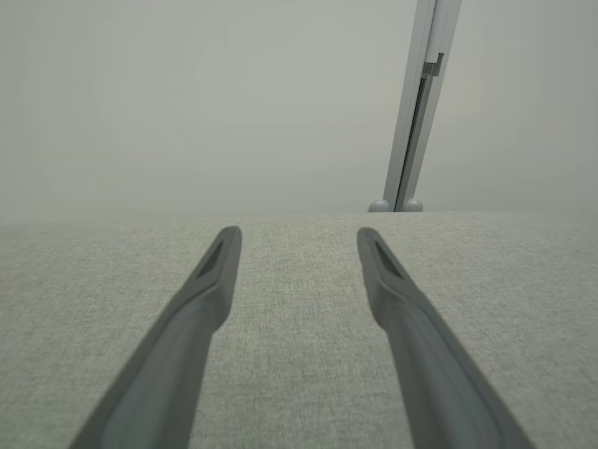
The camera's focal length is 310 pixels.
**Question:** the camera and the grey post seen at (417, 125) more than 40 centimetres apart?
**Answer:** yes

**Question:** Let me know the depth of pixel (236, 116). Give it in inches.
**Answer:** about 19.6 inches

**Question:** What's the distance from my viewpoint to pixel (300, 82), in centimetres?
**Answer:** about 47.8 centimetres

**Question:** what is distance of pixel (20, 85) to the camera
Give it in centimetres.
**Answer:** about 44.9 centimetres

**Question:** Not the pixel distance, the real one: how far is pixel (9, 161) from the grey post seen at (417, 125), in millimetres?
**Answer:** about 708 millimetres

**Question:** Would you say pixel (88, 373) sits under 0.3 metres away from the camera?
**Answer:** yes

